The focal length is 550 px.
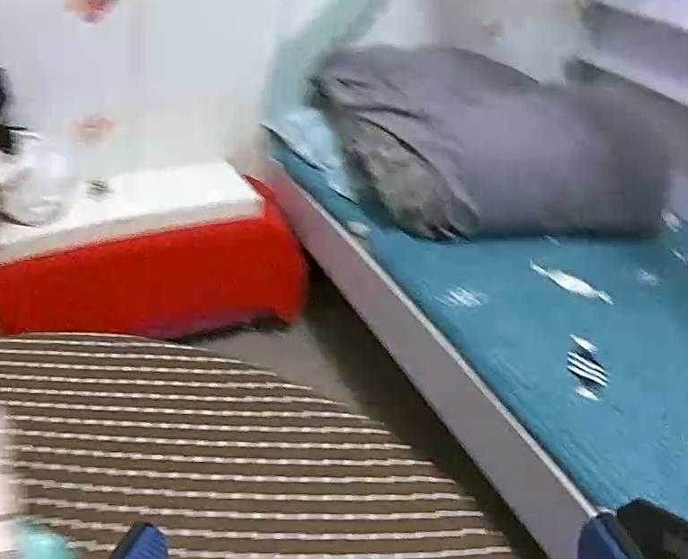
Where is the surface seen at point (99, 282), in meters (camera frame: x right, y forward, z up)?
(-0.566, 1.199, 0.010)

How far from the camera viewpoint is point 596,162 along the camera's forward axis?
1233 mm

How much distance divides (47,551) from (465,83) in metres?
1.434

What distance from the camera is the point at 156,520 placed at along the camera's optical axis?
24.8 centimetres

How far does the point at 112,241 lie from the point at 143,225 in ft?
0.272

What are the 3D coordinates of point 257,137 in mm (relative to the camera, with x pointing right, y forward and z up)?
(-254, 1590, 424)

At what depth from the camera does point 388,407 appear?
1.328 meters

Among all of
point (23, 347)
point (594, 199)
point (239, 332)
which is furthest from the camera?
point (239, 332)

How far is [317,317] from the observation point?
5.298 feet

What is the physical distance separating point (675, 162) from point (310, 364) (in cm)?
136.7

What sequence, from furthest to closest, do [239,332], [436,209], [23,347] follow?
1. [239,332]
2. [436,209]
3. [23,347]

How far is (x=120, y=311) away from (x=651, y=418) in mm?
1155

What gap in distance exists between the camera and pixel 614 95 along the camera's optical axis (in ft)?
4.720

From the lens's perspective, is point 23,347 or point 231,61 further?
point 231,61

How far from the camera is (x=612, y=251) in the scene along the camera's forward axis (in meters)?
1.294

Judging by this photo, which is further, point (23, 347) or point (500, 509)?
point (500, 509)

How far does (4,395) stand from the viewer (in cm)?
30.5

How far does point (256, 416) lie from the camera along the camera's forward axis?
0.318 m

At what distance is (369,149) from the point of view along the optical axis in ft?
3.880

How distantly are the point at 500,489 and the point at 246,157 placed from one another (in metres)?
1.188

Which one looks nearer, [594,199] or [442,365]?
[442,365]

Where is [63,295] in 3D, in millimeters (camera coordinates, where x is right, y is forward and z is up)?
(-648, 1165, -16)

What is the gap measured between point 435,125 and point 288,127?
507mm
